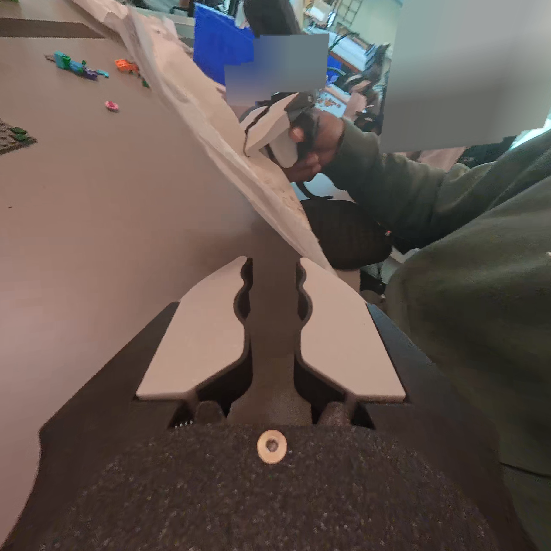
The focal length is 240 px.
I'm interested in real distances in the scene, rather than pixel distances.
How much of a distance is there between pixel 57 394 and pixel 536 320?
305 mm

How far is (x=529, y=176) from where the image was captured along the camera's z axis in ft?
0.87

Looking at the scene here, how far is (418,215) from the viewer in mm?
394

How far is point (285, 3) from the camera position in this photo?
245 mm

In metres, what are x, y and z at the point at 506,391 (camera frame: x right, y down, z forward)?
(0.154, 0.078, 0.162)

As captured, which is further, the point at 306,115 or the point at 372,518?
the point at 306,115

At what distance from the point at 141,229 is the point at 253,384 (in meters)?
0.18

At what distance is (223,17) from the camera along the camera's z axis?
0.61 meters

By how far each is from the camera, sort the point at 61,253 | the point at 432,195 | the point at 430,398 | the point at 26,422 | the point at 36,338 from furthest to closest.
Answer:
the point at 432,195
the point at 61,253
the point at 36,338
the point at 26,422
the point at 430,398

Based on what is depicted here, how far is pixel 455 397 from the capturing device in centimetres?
6.2

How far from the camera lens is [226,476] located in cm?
4.4

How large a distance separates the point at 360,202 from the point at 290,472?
0.42 metres

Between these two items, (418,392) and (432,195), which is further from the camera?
(432,195)

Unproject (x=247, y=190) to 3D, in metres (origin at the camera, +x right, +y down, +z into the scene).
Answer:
(-0.013, -0.039, 0.113)

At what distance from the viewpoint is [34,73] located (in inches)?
12.18

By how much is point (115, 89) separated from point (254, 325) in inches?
16.38

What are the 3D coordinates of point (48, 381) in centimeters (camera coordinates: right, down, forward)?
(-13.2, 6.2, 14.2)

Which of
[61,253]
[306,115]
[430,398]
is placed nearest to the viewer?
[430,398]

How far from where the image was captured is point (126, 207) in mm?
243

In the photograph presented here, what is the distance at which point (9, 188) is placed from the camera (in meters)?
0.20

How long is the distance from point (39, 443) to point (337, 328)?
0.16m

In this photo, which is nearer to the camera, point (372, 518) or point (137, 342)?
point (372, 518)

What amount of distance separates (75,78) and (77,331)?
0.39 meters
